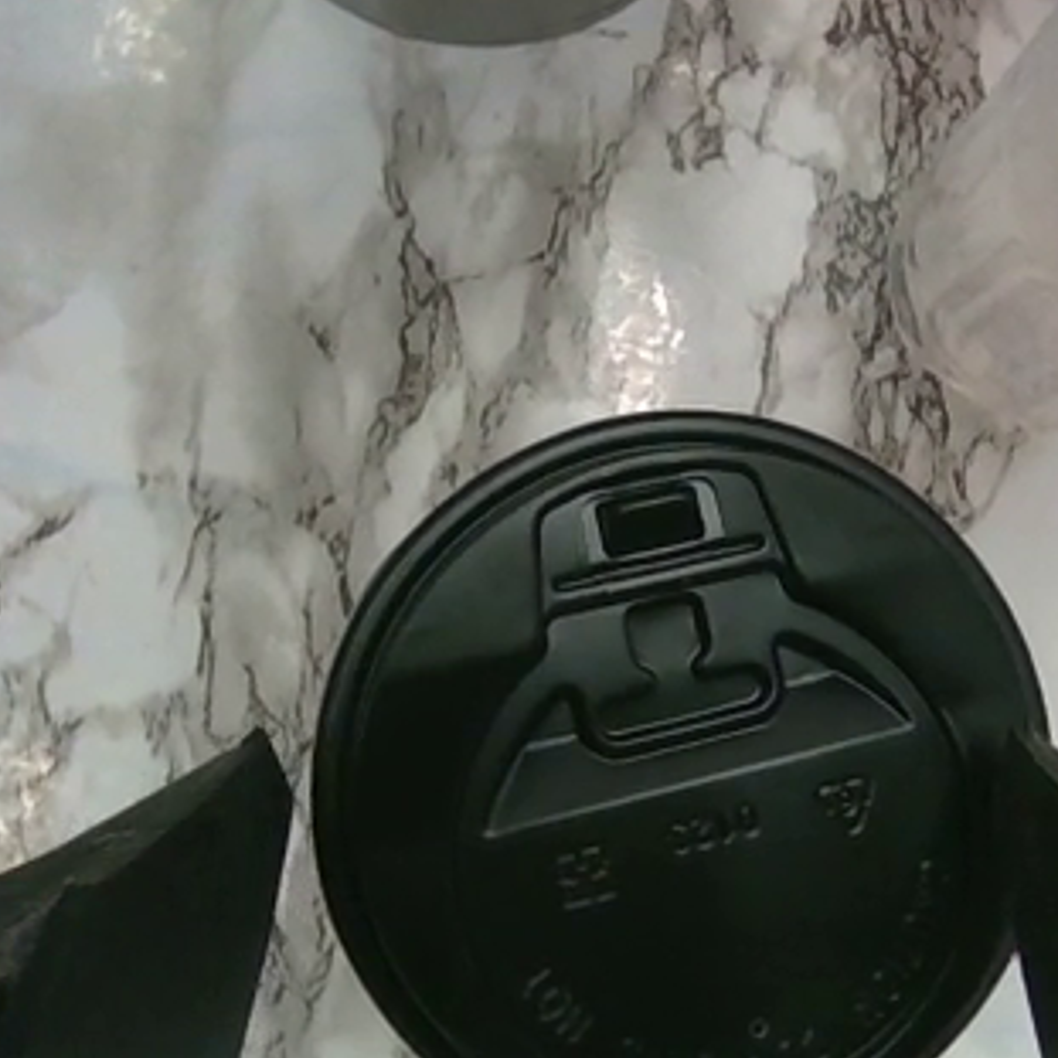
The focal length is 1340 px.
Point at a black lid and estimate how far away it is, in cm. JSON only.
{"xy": [668, 705], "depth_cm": 15.1}
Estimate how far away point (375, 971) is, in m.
0.151
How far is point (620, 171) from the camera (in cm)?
27.1
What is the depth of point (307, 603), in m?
0.264
